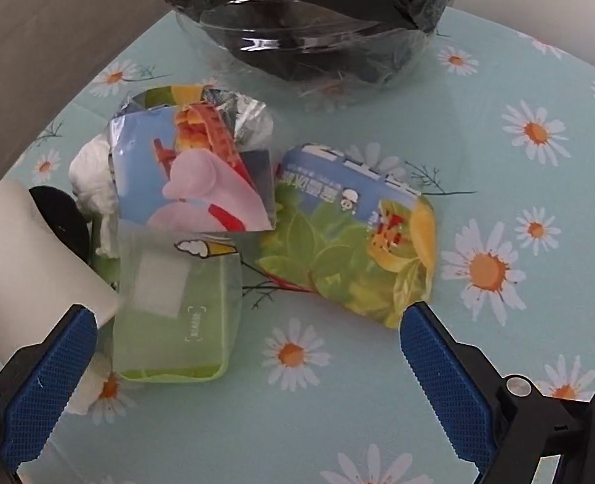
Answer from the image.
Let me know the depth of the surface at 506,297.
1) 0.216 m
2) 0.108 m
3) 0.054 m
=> 1)
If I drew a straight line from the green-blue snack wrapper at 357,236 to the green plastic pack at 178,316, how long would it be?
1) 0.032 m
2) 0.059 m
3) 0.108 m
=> 3)
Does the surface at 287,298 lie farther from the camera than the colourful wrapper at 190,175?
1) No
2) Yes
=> 2)
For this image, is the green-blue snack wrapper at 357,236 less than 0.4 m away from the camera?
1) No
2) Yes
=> 2)
